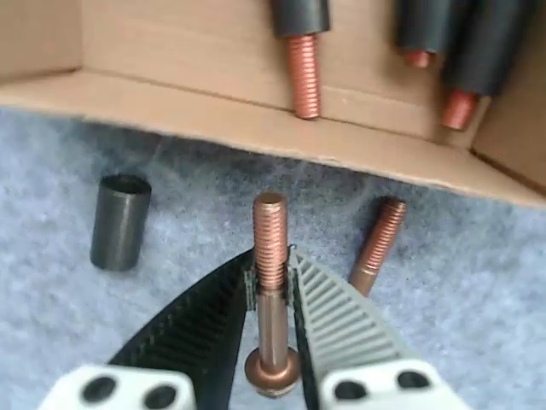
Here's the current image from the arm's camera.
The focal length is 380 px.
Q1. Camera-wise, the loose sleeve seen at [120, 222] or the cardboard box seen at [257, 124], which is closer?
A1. cardboard box

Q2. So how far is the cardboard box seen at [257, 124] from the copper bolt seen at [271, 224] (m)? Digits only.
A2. 0.029

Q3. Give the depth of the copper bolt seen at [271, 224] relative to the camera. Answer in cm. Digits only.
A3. 11.0

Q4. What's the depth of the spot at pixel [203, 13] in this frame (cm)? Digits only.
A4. 12.6

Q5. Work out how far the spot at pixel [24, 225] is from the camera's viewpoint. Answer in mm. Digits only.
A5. 155

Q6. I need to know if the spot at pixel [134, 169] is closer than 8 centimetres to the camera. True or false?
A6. false

